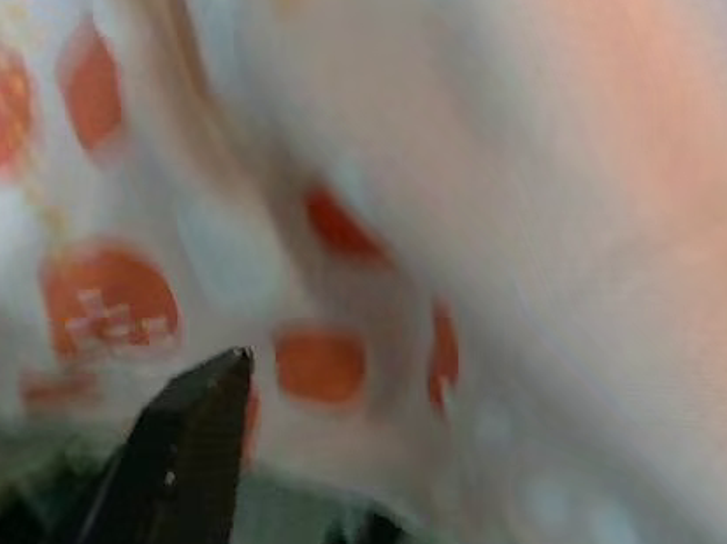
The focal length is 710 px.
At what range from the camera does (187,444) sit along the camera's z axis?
8.7 cm

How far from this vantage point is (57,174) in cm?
17.1

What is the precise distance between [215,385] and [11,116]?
0.110 m

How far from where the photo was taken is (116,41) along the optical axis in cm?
14.9

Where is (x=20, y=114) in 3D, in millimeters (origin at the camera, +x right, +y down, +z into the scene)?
(-81, -37, 172)

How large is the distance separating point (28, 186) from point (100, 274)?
2.7 centimetres

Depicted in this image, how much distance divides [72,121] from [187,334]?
5.5 cm

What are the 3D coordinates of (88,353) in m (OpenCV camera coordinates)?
(-0.069, 0.021, 0.184)

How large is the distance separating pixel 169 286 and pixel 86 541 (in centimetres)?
9.7

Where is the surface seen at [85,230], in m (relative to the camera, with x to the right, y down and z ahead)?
(-0.065, -0.010, 0.172)

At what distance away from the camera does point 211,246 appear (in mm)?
157

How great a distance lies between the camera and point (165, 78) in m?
0.145

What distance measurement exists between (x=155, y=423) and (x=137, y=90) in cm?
8.5

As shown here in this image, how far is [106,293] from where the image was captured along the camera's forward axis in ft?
0.575

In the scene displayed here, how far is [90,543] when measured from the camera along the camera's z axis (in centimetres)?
7.6

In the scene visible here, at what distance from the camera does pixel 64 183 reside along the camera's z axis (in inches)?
6.73

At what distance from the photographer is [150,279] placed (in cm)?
17.0
